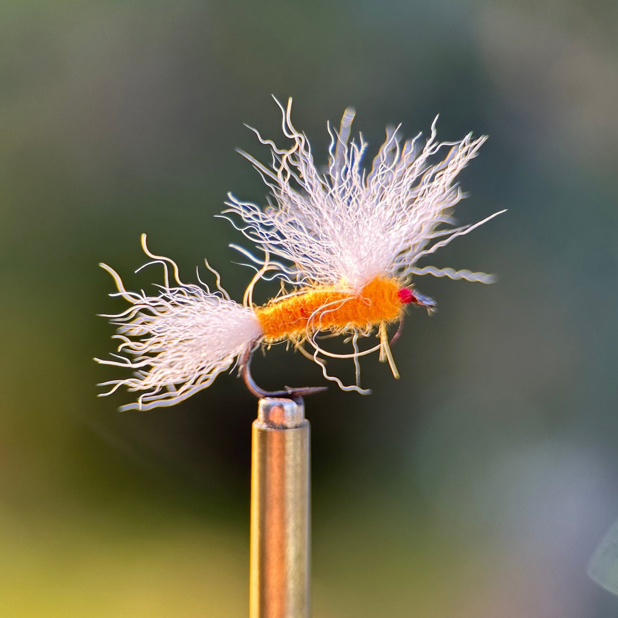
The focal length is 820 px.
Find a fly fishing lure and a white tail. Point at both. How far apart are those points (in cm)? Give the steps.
Fly fishing lure: at (317, 266), depth ≈ 4.3 cm
White tail: at (177, 337), depth ≈ 4.2 cm
Difference across the image ≈ 0.8 cm
Depth difference = 4.3 - 4.2 = 0.1 cm
Straight-line distance = √(difference across the image² + depth difference²) = √(0.8² + 0.1²) = 0.8 cm
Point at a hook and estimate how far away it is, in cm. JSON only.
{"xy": [272, 393], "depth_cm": 3.6}
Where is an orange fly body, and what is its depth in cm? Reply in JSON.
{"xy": [330, 310], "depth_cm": 3.9}
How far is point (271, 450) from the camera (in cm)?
3.5
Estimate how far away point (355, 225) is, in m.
0.042
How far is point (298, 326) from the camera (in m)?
0.040
